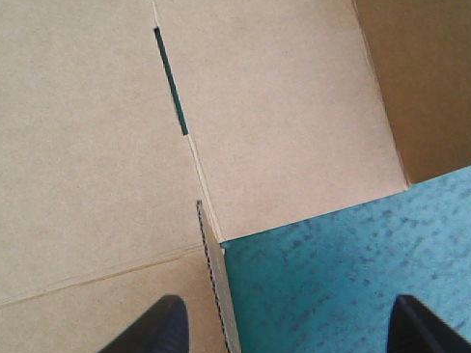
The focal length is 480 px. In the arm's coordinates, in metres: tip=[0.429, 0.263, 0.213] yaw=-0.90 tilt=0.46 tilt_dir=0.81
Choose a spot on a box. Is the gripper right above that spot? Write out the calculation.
Box: pixel (322, 103)
Where the gripper would land: (297, 288)
Gap right in the picture ≈ 0.012 m
Gap up in the picture ≈ 0.094 m
Picture right, in the arm's axes = (cos(yaw), sin(yaw)) = (cos(-0.90), sin(-0.90)) = (0.622, -0.783)
Picture up, in the arm's axes = (-sin(yaw), cos(yaw)) = (0.783, 0.622)
Move = gap right * picture right + gap up * picture up = 0.012 * (0.622, -0.783) + 0.094 * (0.783, 0.622) = (0.081, 0.049) m
Goal = tip + move = (0.429, 0.263) + (0.081, 0.049) = (0.510, 0.312) m
Length of the move = sqrt(0.081^2 + 0.049^2) = 0.095 m
Lined up (within 0.02 m)? 0.095 >= 0.02, so no
